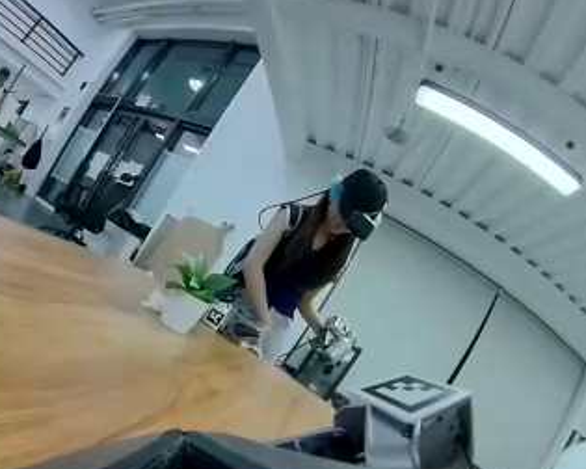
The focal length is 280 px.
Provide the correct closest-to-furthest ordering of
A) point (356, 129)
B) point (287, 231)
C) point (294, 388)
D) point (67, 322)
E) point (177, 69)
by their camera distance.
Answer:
point (67, 322) → point (294, 388) → point (287, 231) → point (356, 129) → point (177, 69)

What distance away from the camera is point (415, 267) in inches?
140.49

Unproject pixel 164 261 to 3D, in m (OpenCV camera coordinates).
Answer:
(-1.623, 0.317, 3.355)

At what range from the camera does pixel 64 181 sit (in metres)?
4.55

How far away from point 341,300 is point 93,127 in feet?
19.06

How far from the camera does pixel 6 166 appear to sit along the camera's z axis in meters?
3.79

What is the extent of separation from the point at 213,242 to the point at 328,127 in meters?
1.94

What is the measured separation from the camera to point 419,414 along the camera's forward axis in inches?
6.25

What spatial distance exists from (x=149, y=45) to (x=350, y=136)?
5437 mm

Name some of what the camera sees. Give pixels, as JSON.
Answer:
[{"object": "person", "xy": [315, 259]}]

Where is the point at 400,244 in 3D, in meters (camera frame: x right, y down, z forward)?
(1.323, 0.099, 3.647)

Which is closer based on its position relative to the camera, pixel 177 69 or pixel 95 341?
pixel 95 341

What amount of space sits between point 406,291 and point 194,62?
5.53 metres

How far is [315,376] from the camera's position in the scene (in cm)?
257.4

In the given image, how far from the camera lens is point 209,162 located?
3968 millimetres

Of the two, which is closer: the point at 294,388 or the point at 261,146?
the point at 294,388

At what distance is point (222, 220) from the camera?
3.69 m

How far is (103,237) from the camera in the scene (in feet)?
10.98
